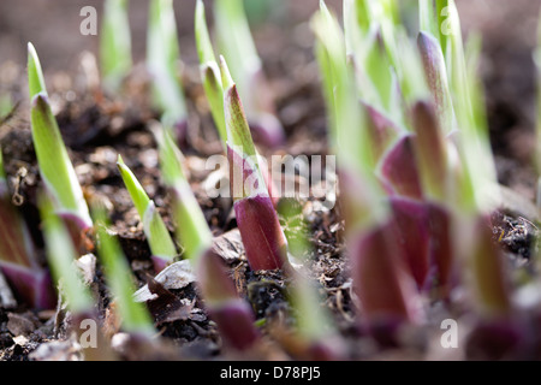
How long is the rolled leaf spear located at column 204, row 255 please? It comes to about 0.070 metres.
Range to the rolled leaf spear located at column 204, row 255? It's 0.244 metres away.
